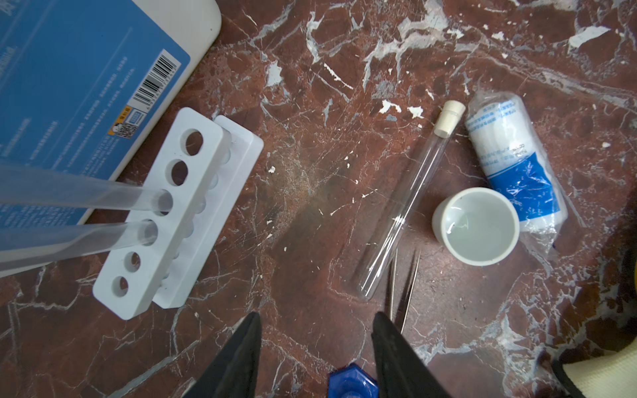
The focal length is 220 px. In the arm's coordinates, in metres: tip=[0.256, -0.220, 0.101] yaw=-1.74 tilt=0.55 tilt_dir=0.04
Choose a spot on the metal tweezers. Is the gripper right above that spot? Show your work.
Metal tweezers: at (411, 289)
Spot straight below the gripper: (329, 271)
Offset right in the picture ≈ 0.064 m
Offset up in the picture ≈ -0.011 m
Picture right, in the arm's axes = (cos(yaw), sin(yaw)) = (cos(-1.74), sin(-1.74)) = (-0.168, -0.986)
Picture up, in the arm's axes = (-sin(yaw), cos(yaw)) = (0.986, -0.168)
Move = offset right × picture right + offset up × picture up = 0.064 × (-0.168, -0.986) + (-0.011) × (0.986, -0.168) = (-0.022, -0.061) m
New position = tip + move = (0.256, -0.220) + (-0.022, -0.061) = (0.234, -0.281) m
Distance to move = √((-0.022)² + (-0.061)²) = 0.065 m
Lined up (within 0.02 m)? 0.065 ≥ 0.02, so no
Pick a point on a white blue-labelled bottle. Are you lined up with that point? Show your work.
White blue-labelled bottle: at (514, 159)
Spot straight below the gripper: (329, 271)
Offset right in the picture ≈ 0.123 m
Offset up in the picture ≈ 0.078 m
Picture right, in the arm's axes = (cos(yaw), sin(yaw)) = (cos(-1.74), sin(-1.74)) = (-0.168, -0.986)
Picture up, in the arm's axes = (-sin(yaw), cos(yaw)) = (0.986, -0.168)
Move = offset right × picture right + offset up × picture up = 0.123 × (-0.168, -0.986) + 0.078 × (0.986, -0.168) = (0.056, -0.134) m
New position = tip + move = (0.256, -0.220) + (0.056, -0.134) = (0.312, -0.354) m
Distance to move = √(0.056² + (-0.134)²) = 0.145 m
Lined up (within 0.02 m)? 0.145 ≥ 0.02, so no
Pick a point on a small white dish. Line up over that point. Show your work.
Small white dish: at (476, 225)
Spot straight below the gripper: (329, 271)
Offset right in the picture ≈ 0.102 m
Offset up in the picture ≈ 0.037 m
Picture right, in the arm's axes = (cos(yaw), sin(yaw)) = (cos(-1.74), sin(-1.74)) = (-0.168, -0.986)
Picture up, in the arm's axes = (-sin(yaw), cos(yaw)) = (0.986, -0.168)
Move = offset right × picture right + offset up × picture up = 0.102 × (-0.168, -0.986) + 0.037 × (0.986, -0.168) = (0.019, -0.107) m
New position = tip + move = (0.256, -0.220) + (0.019, -0.107) = (0.275, -0.327) m
Distance to move = √(0.019² + (-0.107)²) = 0.109 m
Lined up before the move (within 0.02 m)? 0.109 ≥ 0.02, so no
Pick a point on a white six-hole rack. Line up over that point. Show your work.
White six-hole rack: at (172, 213)
Spot straight below the gripper: (329, 271)
Offset right in the picture ≈ -0.102 m
Offset up in the picture ≈ 0.045 m
Picture right, in the arm's axes = (cos(yaw), sin(yaw)) = (cos(-1.74), sin(-1.74)) = (-0.168, -0.986)
Picture up, in the arm's axes = (-sin(yaw), cos(yaw)) = (0.986, -0.168)
Move = offset right × picture right + offset up × picture up = -0.102 × (-0.168, -0.986) + 0.045 × (0.986, -0.168) = (0.062, 0.093) m
New position = tip + move = (0.256, -0.220) + (0.062, 0.093) = (0.318, -0.127) m
Distance to move = √(0.062² + 0.093²) = 0.112 m
Lined up before the move (within 0.02 m)? 0.112 ≥ 0.02, so no
